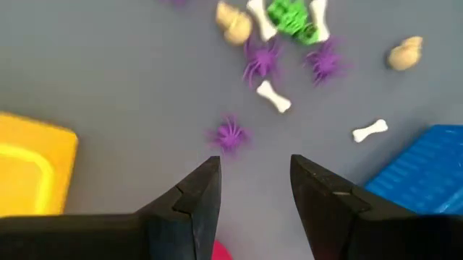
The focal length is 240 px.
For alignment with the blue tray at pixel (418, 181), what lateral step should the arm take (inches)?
Looks like 4 inches right.
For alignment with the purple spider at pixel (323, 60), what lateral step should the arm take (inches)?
Looks like 2 inches right.
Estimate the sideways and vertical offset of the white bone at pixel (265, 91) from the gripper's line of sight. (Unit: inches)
Roughly 0 inches right and 1 inch up.
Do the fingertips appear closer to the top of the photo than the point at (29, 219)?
Yes.
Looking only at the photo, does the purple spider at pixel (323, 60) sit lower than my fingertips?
No.
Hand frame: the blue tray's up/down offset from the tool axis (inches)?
A correction of 1 inch down.
